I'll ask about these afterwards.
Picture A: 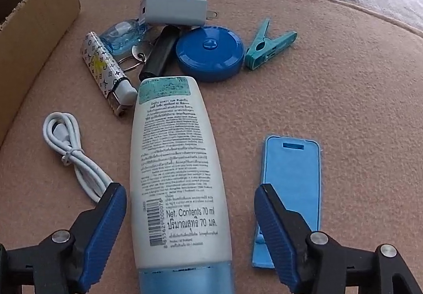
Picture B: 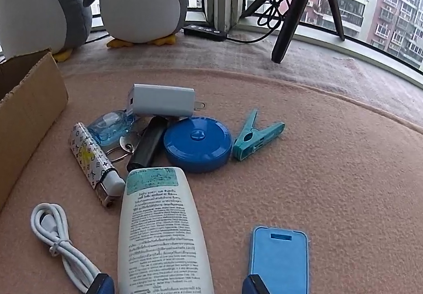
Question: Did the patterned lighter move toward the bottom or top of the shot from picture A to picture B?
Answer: bottom

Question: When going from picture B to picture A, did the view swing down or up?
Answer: down

